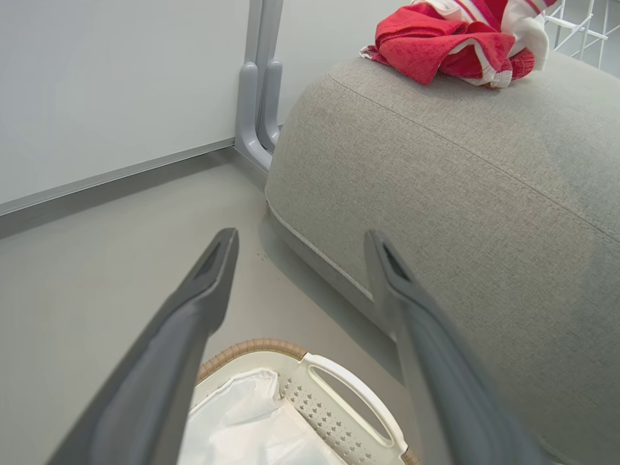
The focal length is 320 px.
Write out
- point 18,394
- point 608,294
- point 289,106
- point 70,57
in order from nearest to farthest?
point 608,294 → point 18,394 → point 70,57 → point 289,106

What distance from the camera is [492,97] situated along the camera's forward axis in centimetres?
37.7

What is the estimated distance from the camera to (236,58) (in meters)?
0.603

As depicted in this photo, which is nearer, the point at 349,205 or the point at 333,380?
the point at 333,380

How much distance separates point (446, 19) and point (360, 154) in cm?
19.9

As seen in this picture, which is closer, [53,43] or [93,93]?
[53,43]

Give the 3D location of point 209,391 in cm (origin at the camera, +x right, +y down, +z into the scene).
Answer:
(-10.5, 16.7, 31.4)

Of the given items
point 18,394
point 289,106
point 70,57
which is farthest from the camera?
point 289,106

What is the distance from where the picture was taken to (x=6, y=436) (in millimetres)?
313

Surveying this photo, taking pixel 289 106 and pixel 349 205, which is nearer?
pixel 349 205

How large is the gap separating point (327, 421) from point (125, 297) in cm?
35.5

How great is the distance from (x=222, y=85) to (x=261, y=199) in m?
0.246

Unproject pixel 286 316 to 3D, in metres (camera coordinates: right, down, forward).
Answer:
(-0.040, 0.143, 0.528)

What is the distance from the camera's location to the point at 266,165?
0.688 m

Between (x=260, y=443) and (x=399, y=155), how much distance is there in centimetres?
35.6

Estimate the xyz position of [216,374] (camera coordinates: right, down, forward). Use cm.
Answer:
(-9.7, 14.8, 31.4)

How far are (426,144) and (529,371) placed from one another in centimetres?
26.0

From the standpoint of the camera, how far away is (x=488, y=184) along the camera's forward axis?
31.6 centimetres

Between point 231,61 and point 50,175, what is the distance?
1.240 feet

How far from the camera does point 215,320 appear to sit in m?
0.088

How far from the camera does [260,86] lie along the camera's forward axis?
693 millimetres

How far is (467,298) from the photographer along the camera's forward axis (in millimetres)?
344

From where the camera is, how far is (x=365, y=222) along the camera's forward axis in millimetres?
396
